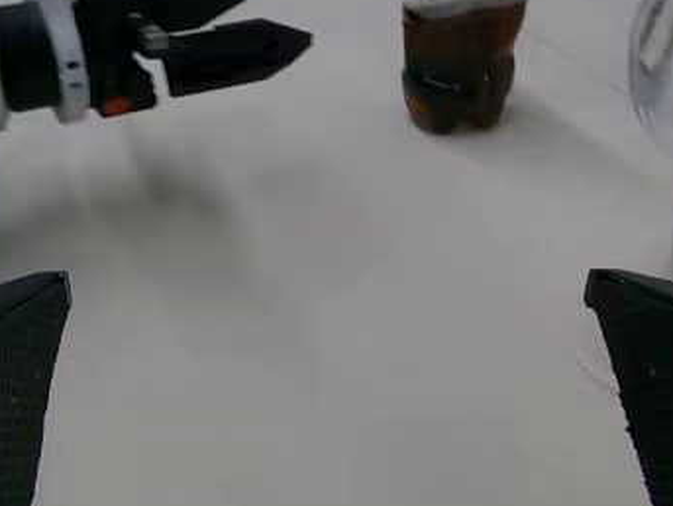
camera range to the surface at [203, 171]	0.43 m
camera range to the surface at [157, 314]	0.34 m
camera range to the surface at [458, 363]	0.31 m
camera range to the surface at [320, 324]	0.33 m
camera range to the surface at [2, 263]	0.36 m
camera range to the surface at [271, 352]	0.32 m
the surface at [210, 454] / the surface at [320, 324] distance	0.08 m
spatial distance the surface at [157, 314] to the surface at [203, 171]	0.12 m
